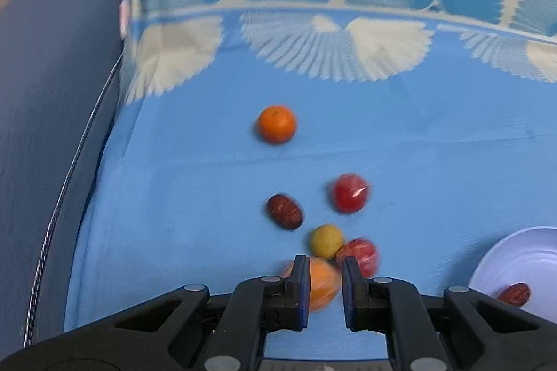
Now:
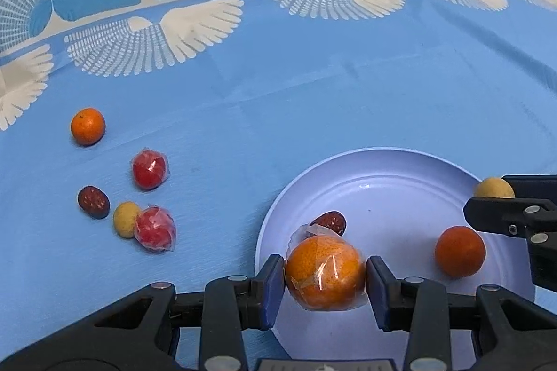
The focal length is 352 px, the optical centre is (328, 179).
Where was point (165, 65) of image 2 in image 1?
[354, 78]
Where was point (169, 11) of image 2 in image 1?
[355, 20]
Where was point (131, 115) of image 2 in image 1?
[323, 125]
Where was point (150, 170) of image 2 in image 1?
[354, 196]
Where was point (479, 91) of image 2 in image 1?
out of view
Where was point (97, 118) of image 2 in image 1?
[291, 120]
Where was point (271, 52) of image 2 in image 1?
[461, 96]
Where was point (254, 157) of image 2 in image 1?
[450, 206]
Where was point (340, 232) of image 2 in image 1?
[522, 300]
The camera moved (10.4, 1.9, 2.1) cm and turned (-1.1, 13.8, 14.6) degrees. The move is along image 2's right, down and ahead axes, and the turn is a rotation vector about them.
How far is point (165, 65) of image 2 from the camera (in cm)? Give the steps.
In image 1: (354, 78)
Lens distortion: too large to triangulate
Estimated depth ~ 38.4 cm
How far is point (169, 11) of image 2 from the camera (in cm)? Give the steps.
In image 1: (355, 20)
Lens distortion: too large to triangulate
Estimated depth ~ 44.3 cm
